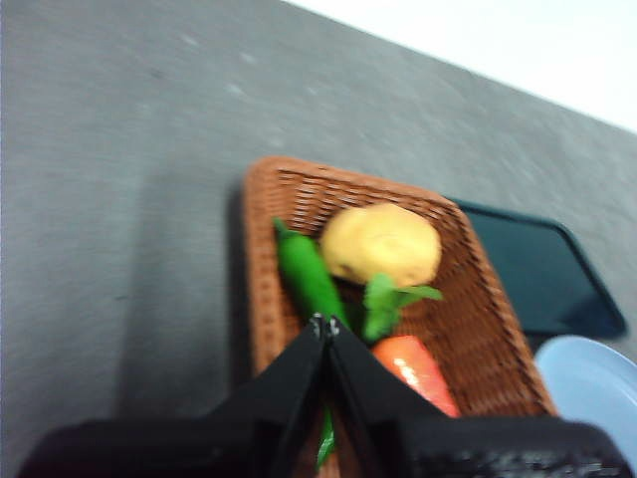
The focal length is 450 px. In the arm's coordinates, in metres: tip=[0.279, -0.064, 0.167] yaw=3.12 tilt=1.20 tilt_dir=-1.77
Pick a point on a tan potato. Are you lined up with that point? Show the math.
Tan potato: pixel (381, 243)
Spot straight below the gripper: below the image
Error right in the image ≈ 0.078 m
Error up in the image ≈ 0.144 m
Image right, in the arm's axes = (cos(yaw), sin(yaw)) = (cos(3.12), sin(3.12)) = (-1.000, 0.022)
Image up, in the arm's axes = (-sin(yaw), cos(yaw)) = (-0.022, -1.000)
Move = error right × image right + error up × image up = 0.078 × (-1.000, 0.022) + 0.144 × (-0.022, -1.000) = (-0.081, -0.142) m
Target = tip + move = (0.279, -0.064) + (-0.081, -0.142) = (0.198, -0.206) m
Length of the move = √((-0.081)² + (-0.142)²) = 0.163 m
Lined up (within 0.02 m)? 0.163 ≥ 0.02, so no
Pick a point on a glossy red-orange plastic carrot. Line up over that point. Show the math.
Glossy red-orange plastic carrot: pixel (418, 370)
Spot straight below the gripper: below the image
Error right in the image ≈ 0.110 m
Error up in the image ≈ 0.068 m
Image right, in the arm's axes = (cos(yaw), sin(yaw)) = (cos(3.12), sin(3.12)) = (-1.000, 0.022)
Image up, in the arm's axes = (-sin(yaw), cos(yaw)) = (-0.022, -1.000)
Move = error right × image right + error up × image up = 0.110 × (-1.000, 0.022) + 0.068 × (-0.022, -1.000) = (-0.111, -0.066) m
Target = tip + move = (0.279, -0.064) + (-0.111, -0.066) = (0.168, -0.130) m
Length of the move = √((-0.111)² + (-0.066)²) = 0.129 m
Lined up before moving (within 0.02 m)? 0.129 ≥ 0.02, so no
